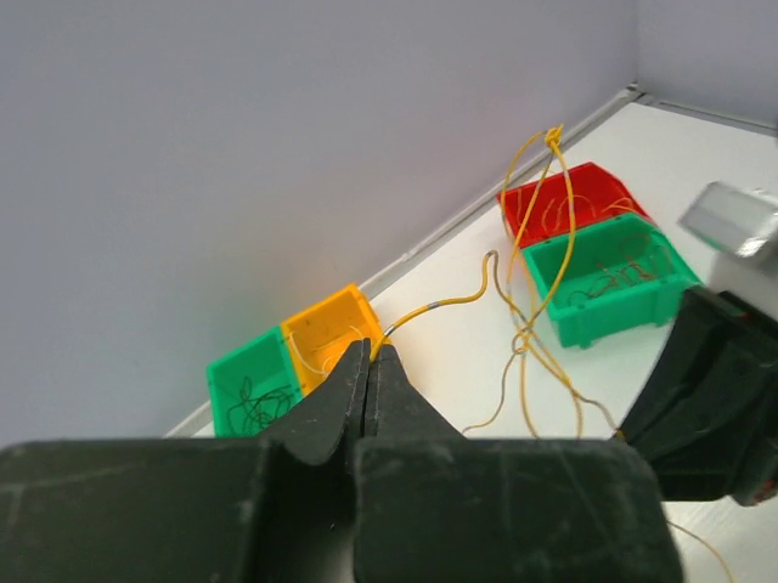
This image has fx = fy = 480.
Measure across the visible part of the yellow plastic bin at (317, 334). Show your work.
Real size ≈ 12.2 cm
Edge pixels: (292, 360), (375, 314)
Size in the image = √((375 - 292)² + (360 - 314)²) = 95 px
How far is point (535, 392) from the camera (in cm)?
55.7
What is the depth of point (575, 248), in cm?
60.1
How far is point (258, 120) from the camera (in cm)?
56.8
